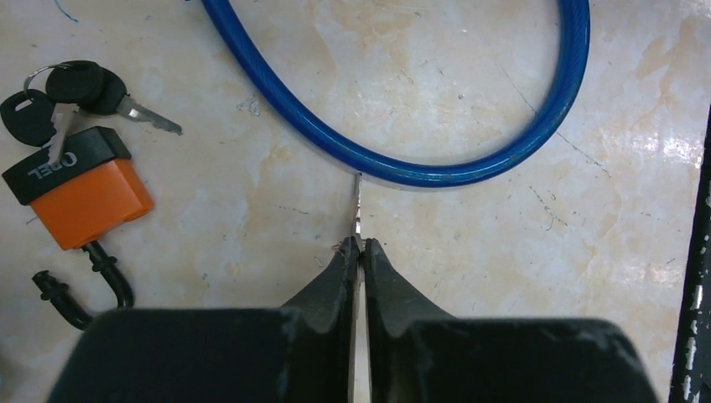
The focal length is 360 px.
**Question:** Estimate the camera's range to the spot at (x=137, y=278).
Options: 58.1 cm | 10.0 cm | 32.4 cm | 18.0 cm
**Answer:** 18.0 cm

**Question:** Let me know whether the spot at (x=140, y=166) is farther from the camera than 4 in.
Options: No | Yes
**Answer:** Yes

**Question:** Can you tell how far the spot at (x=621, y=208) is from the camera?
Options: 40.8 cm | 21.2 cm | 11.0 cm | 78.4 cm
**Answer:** 21.2 cm

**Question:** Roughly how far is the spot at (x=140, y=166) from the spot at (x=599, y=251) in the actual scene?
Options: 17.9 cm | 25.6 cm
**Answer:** 25.6 cm

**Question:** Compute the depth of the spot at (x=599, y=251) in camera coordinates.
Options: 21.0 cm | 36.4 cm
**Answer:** 21.0 cm

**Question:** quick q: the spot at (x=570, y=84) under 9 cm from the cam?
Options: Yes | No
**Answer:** No

